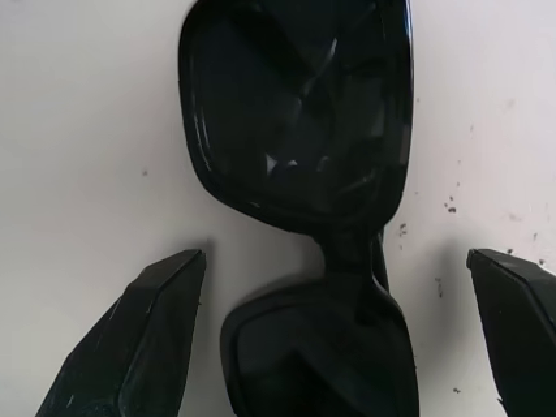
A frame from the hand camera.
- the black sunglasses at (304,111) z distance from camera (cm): 11.3
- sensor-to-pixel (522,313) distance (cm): 9.7
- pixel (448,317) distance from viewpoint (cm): 15.0
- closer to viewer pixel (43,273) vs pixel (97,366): pixel (97,366)
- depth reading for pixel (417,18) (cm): 12.4
